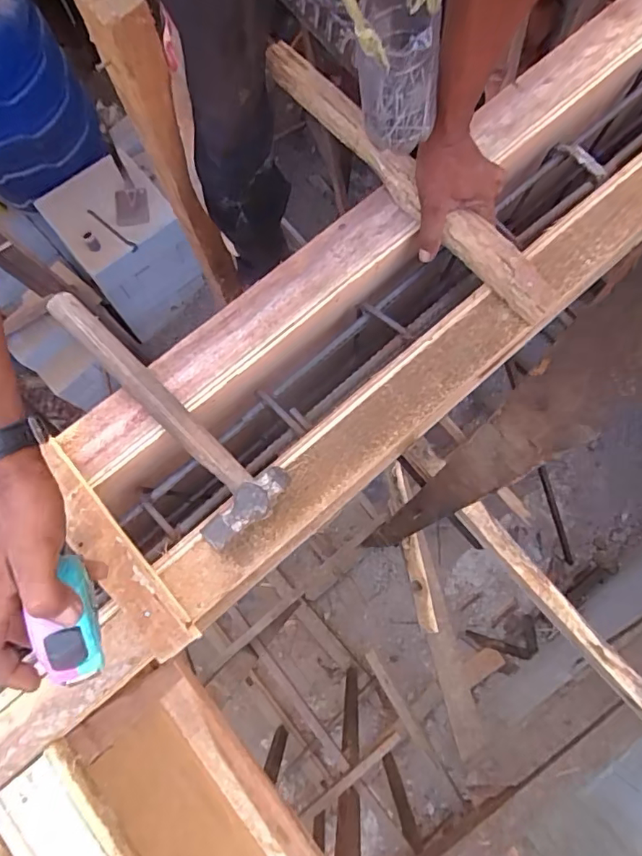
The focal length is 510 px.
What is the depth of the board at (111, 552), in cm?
48.0
